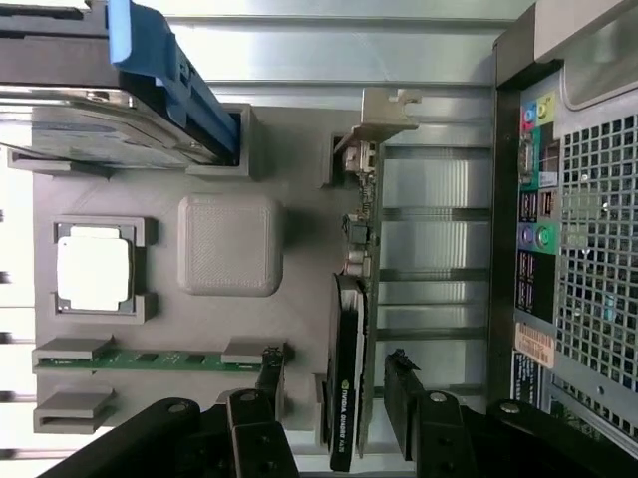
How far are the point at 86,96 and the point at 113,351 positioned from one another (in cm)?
19.5

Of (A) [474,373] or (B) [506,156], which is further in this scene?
(A) [474,373]

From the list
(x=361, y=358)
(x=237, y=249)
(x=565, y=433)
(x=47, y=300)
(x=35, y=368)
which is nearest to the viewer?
(x=565, y=433)

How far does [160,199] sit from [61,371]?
0.115 m

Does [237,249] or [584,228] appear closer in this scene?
[237,249]

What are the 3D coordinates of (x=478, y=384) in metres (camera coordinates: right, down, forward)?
(0.109, 0.096, 0.265)

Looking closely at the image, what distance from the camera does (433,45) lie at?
0.247m

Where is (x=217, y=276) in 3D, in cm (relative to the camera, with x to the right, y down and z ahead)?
(-2.8, 0.9, 10.9)

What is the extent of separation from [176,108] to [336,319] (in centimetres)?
11.2

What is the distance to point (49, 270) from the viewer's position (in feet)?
0.799

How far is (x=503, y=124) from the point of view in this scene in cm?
23.6

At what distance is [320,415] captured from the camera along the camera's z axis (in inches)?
8.73

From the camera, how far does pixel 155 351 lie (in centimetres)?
25.0

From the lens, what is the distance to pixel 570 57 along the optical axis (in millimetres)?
193

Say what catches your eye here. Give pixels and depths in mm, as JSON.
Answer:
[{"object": "gray holder", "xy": [300, 250], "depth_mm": 251}, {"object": "upright gpu", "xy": [346, 319], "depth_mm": 177}]

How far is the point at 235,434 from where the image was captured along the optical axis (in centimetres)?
8.4

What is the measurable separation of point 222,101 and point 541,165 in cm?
19.3

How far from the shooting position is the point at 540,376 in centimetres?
24.8
